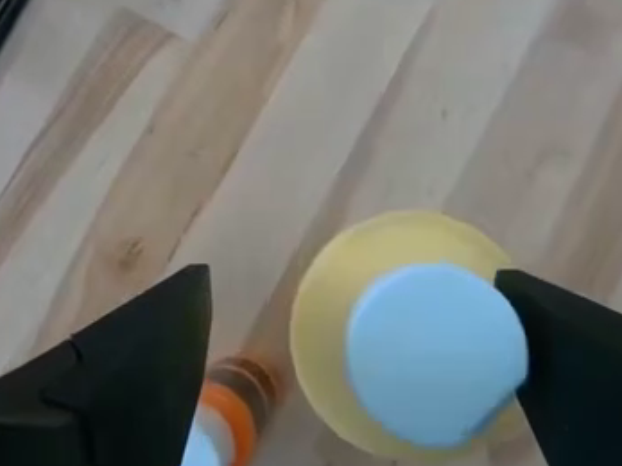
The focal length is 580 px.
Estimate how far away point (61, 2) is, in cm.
29.3
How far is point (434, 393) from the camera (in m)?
0.090
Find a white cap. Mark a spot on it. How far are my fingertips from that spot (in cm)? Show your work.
Where the fingertips would meet: pixel (354, 290), depth ≈ 11.0 cm
White cap: pixel (436, 339), depth ≈ 9.1 cm
Forward = object depth - fingertip depth = 9.1 - 11.0 = -1.9 cm
Right of the fingertips ≈ 1.1 cm
Down from the fingertips ≈ 0.4 cm
Straight-line distance = √(forward² + right² + down²) = √((-1.9)² + 1.1² + 0.4²) = 2.2 cm
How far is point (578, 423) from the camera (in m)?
0.080
